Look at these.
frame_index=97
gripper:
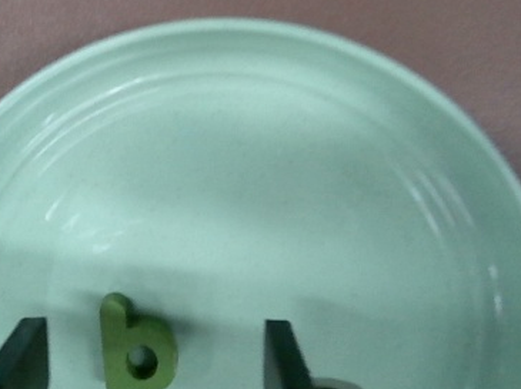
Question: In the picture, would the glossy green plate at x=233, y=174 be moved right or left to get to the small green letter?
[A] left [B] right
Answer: [A] left

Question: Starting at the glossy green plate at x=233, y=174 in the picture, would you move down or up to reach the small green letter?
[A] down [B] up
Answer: [A] down

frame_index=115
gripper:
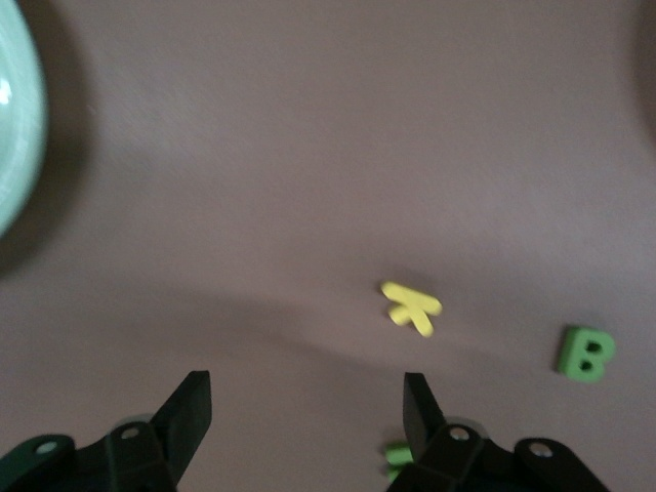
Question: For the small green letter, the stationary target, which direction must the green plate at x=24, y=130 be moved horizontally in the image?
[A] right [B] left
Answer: [A] right

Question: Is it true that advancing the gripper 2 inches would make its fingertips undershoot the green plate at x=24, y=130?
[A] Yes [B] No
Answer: [B] No

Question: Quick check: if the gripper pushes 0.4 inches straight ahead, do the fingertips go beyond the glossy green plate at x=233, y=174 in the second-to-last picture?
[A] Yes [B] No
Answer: [B] No

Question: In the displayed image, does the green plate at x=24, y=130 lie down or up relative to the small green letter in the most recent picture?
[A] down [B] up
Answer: [B] up

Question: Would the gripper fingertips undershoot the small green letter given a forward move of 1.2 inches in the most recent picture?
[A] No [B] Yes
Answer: [B] Yes

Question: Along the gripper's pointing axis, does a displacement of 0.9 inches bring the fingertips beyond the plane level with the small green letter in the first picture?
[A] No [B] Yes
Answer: [B] Yes

